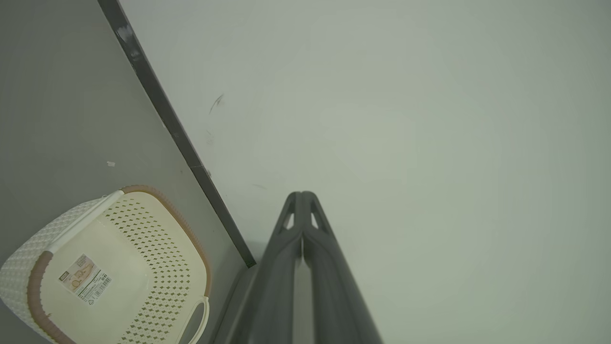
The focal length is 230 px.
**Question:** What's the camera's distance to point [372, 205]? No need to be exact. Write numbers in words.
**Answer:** fifty-nine centimetres

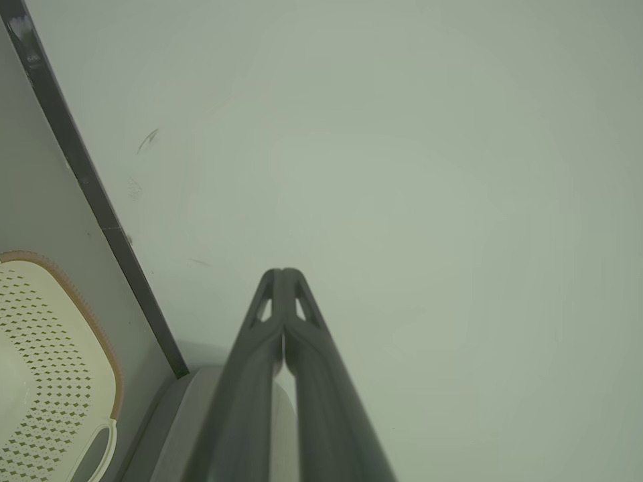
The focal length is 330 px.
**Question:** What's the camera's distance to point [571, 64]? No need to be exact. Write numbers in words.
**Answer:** thirty-nine centimetres

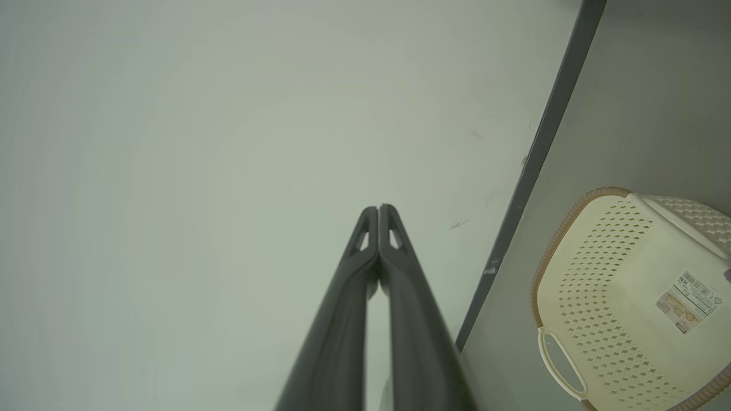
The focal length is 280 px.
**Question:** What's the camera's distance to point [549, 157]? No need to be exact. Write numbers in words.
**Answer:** fifty-seven centimetres

